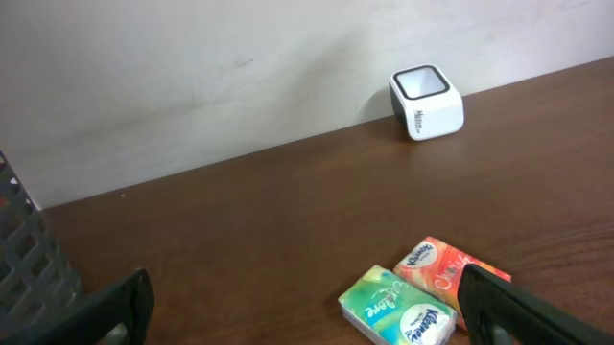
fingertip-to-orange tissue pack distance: 204 mm
